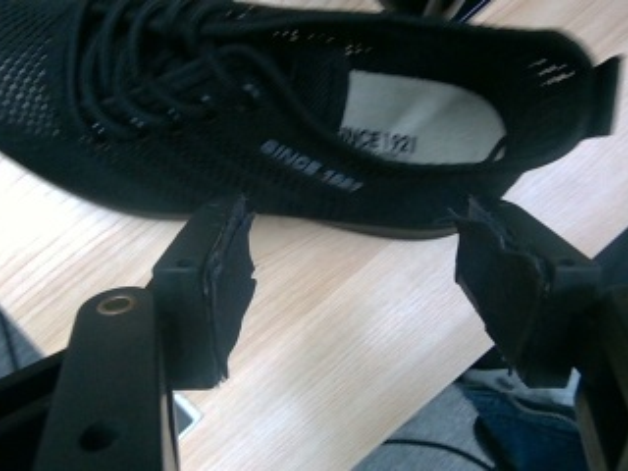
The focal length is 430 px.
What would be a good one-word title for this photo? Shoe
Is distance camera to the table at <379, 344> smaller than 30 centimetres? Yes or no? Yes.
Find the depth of the spot at pixel <513, 214>. A rough figure will do. Tell me briefly. About 10 centimetres.
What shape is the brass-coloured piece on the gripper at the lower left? A small round ring
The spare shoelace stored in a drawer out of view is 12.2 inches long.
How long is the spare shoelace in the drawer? The spare shoelace in the drawer is 12.2 inches long.
So how far away from us is the spot at pixel <328, 244> in this picture? A rough figure will do. Tell me briefly. 24 centimetres.
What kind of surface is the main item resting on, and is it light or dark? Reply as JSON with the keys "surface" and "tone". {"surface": "wood-grain tabletop", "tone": "light"}
